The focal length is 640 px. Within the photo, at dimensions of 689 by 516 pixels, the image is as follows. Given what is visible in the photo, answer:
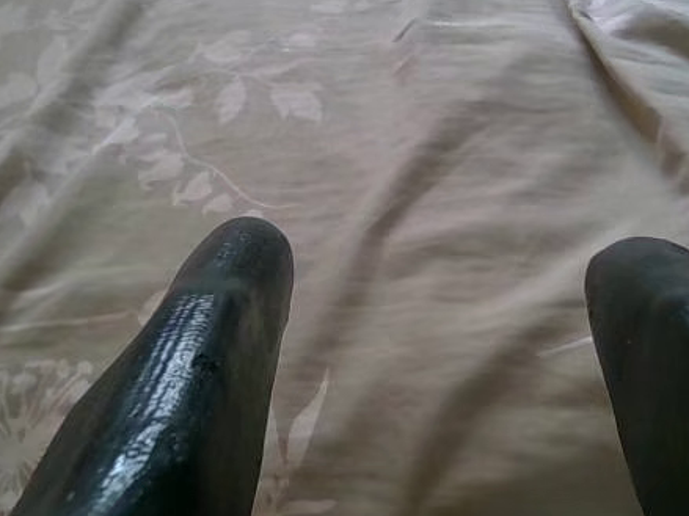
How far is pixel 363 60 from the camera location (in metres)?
0.401

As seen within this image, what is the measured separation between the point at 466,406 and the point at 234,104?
9.40 inches

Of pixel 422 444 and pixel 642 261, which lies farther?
pixel 422 444

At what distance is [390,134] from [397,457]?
7.00 inches

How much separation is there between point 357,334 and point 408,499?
0.248 ft

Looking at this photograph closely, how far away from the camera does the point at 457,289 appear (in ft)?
0.986

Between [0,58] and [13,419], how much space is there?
289mm

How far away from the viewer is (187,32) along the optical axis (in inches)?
17.90

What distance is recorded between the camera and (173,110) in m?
0.411

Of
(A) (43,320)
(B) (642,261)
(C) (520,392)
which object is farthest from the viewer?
(A) (43,320)

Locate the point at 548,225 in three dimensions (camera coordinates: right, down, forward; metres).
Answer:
(0.101, -0.016, 0.307)

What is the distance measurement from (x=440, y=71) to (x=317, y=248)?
13.8cm

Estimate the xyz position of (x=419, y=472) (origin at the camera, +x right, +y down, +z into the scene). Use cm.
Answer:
(3.2, 9.2, 27.3)

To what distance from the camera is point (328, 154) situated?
362 millimetres

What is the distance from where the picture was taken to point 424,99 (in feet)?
1.208

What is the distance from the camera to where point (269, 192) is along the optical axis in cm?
35.7

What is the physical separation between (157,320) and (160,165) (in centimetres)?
33.0

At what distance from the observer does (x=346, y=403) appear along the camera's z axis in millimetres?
288

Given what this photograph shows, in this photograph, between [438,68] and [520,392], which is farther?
[438,68]

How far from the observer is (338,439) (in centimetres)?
28.4

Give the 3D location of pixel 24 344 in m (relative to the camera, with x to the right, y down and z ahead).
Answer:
(-0.163, 0.044, 0.338)

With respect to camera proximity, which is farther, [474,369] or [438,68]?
[438,68]

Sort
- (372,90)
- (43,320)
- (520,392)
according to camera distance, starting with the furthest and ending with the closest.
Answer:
(372,90)
(43,320)
(520,392)
